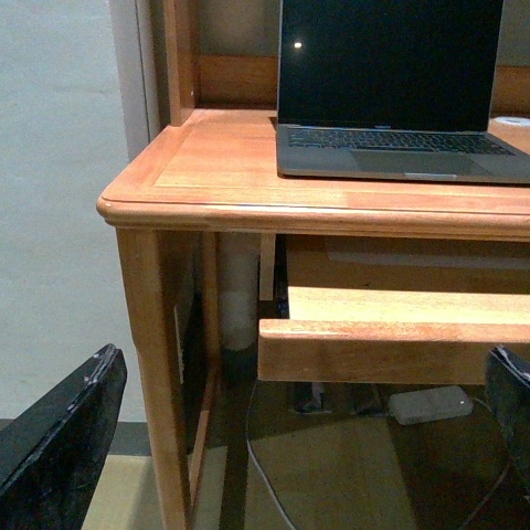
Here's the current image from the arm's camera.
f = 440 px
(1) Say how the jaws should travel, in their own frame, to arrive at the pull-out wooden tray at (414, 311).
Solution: right: 0.120 metres / down: 0.155 metres / forward: 0.240 metres
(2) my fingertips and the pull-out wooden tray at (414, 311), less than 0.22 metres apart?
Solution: no
